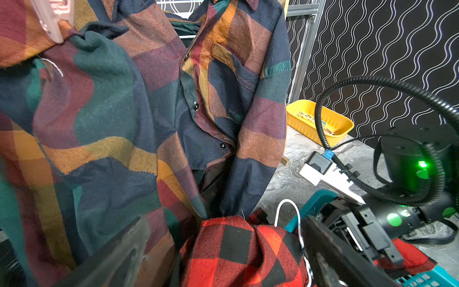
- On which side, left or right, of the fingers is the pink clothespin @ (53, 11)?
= left
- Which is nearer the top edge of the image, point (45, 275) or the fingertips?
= the fingertips
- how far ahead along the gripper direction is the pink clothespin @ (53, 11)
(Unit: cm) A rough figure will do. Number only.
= 8
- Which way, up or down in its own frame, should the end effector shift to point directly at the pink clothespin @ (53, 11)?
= up
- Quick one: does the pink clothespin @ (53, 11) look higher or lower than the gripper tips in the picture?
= higher
